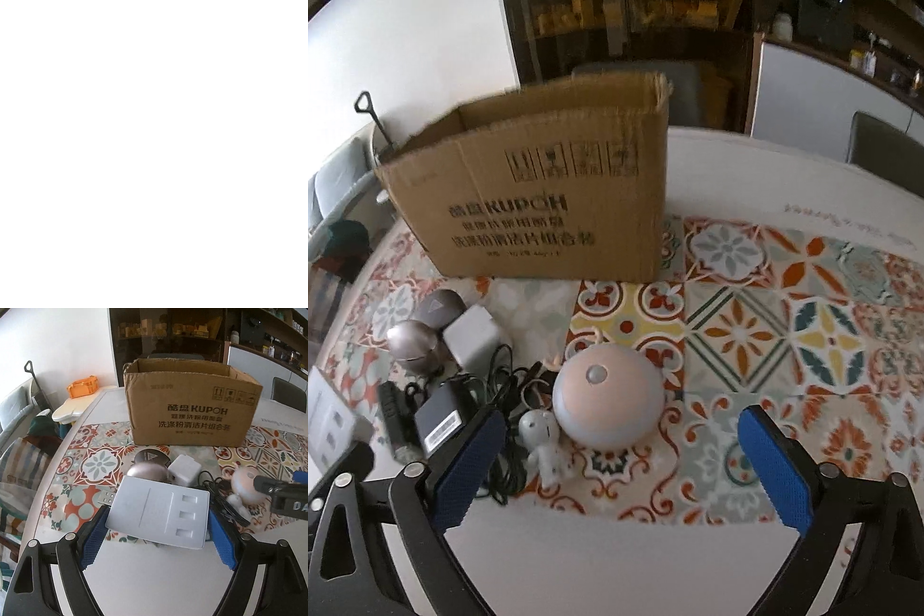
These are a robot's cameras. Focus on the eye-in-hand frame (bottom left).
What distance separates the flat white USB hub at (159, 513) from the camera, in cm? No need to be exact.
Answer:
10cm
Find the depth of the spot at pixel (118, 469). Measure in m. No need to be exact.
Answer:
0.26m
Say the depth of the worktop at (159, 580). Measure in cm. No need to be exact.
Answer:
13cm
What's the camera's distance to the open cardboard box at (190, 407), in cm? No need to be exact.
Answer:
22cm
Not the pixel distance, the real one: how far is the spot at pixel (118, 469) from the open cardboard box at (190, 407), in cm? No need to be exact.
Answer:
16cm
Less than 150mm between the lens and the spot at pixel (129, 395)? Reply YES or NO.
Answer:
NO
